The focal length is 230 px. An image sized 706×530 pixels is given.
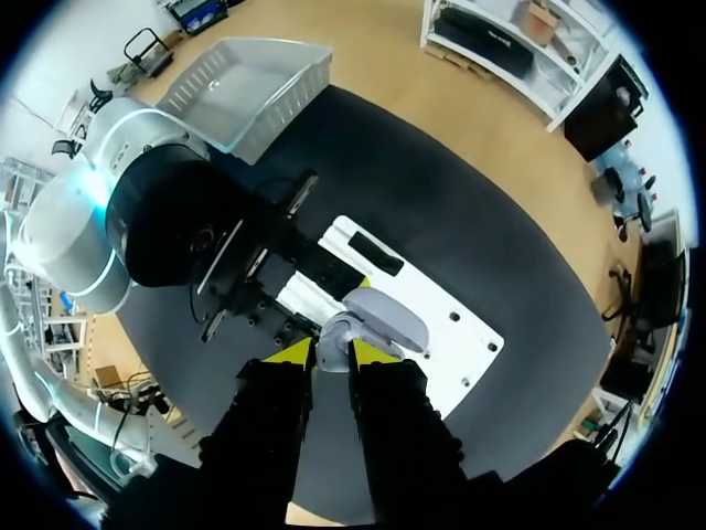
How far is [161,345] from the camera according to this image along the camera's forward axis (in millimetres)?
319

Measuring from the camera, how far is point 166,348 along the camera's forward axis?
1.041 feet

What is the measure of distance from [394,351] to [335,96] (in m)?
0.396

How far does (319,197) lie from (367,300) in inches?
9.25

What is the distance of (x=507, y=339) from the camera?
0.857ft

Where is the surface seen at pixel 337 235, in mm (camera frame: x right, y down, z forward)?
(-3, -27, 298)

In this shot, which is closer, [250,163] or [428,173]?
[428,173]

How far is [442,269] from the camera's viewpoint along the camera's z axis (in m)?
0.285

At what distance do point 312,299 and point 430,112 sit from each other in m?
1.314

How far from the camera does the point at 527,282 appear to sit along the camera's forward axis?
26.6 centimetres

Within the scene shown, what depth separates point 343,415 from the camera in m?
0.277

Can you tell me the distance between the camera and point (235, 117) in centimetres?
36.7

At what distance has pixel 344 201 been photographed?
31.0 centimetres

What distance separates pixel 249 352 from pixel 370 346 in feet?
0.864

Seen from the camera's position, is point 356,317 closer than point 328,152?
Yes

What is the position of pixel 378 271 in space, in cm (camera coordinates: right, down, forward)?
(4.9, 1.7, 28.8)

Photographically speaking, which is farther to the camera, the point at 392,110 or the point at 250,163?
the point at 392,110

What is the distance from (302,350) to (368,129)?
331mm

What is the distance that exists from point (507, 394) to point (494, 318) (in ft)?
0.463

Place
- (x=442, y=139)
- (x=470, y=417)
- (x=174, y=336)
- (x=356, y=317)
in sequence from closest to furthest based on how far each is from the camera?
(x=356, y=317), (x=470, y=417), (x=174, y=336), (x=442, y=139)

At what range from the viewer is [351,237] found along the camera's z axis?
296 millimetres

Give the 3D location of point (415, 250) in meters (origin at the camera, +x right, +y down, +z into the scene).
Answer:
(0.098, -0.009, 0.293)

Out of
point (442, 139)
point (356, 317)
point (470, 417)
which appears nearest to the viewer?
point (356, 317)
